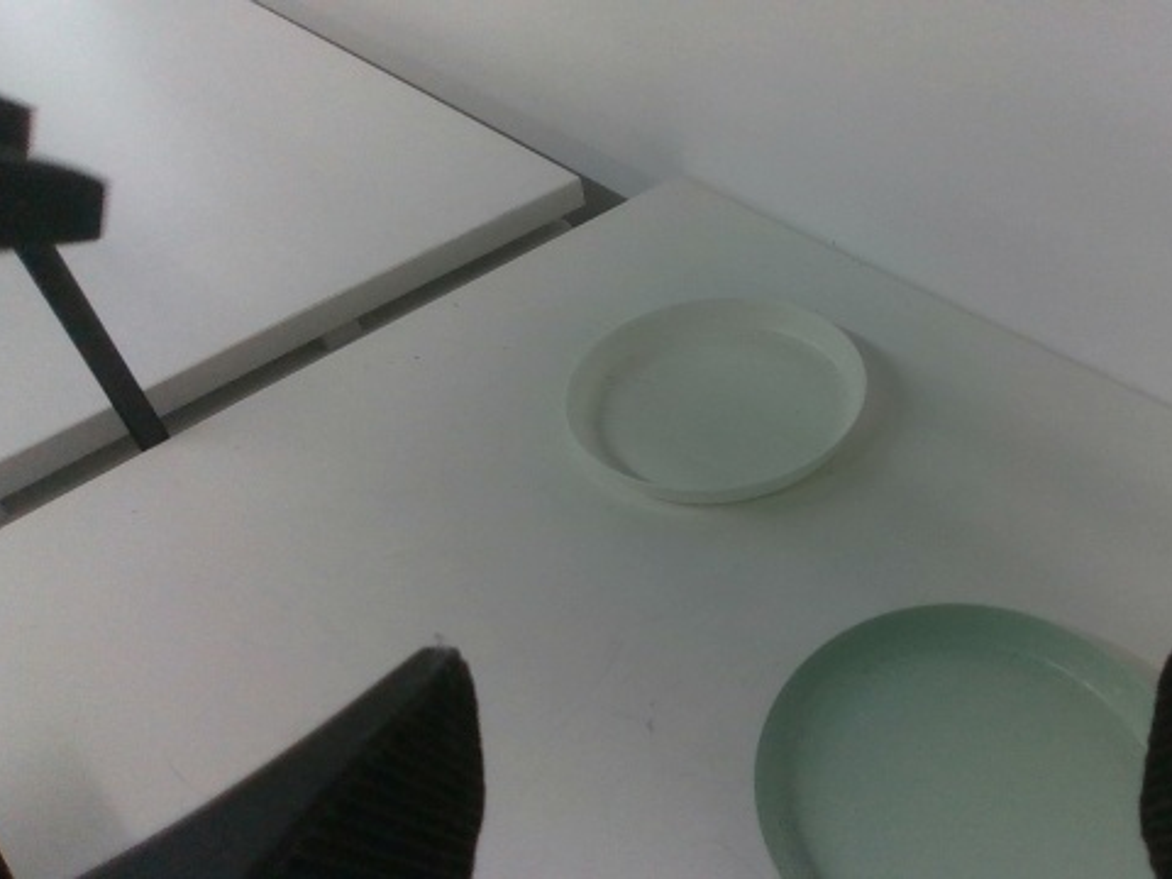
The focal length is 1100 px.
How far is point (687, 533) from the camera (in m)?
0.605
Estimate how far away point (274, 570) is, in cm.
59.7
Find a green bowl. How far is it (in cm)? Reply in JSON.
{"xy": [977, 733], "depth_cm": 50.4}
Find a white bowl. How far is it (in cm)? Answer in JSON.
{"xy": [716, 399], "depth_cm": 68.7}
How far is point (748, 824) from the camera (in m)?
0.477
